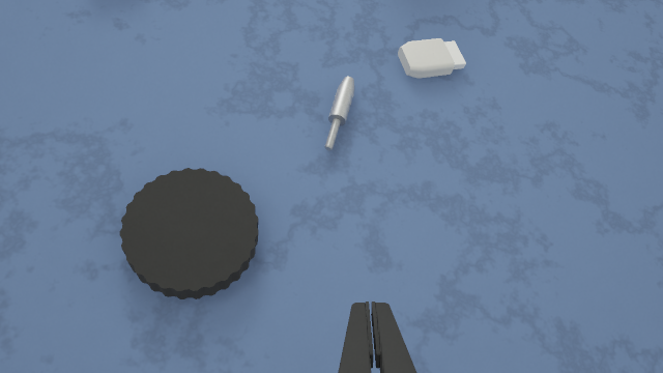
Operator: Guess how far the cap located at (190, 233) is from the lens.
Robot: ~20.1 centimetres
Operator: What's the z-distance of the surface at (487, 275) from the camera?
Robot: ~22.6 centimetres
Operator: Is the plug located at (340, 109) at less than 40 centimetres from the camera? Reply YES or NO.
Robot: YES
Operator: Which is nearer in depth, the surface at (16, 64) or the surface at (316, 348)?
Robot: the surface at (316, 348)
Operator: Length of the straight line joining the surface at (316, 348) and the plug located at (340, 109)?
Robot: ~11.4 centimetres
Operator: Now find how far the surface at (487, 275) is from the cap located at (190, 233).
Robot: ~13.3 centimetres
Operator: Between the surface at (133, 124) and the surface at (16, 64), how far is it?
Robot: ~6.6 centimetres
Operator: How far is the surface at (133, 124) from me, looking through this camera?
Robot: ~23.4 centimetres
